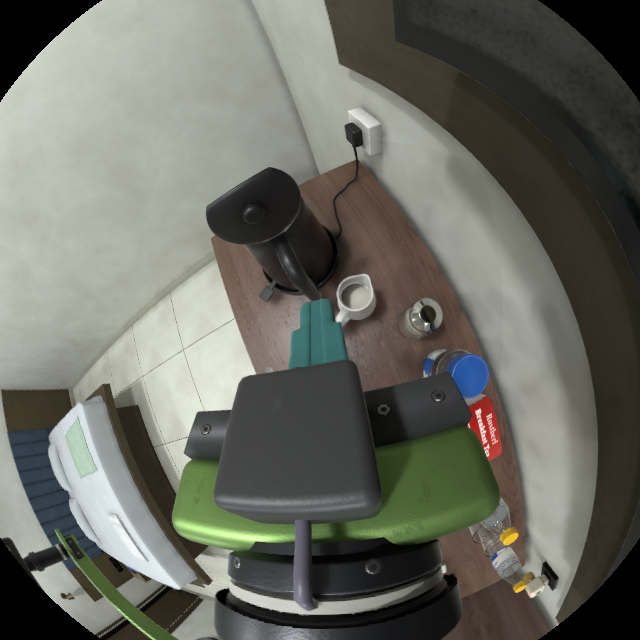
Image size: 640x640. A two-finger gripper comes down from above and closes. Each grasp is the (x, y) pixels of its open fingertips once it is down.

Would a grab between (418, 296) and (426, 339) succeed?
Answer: Yes

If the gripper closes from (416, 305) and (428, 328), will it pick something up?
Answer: No

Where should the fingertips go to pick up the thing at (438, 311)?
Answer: [[410, 298], [433, 336]]

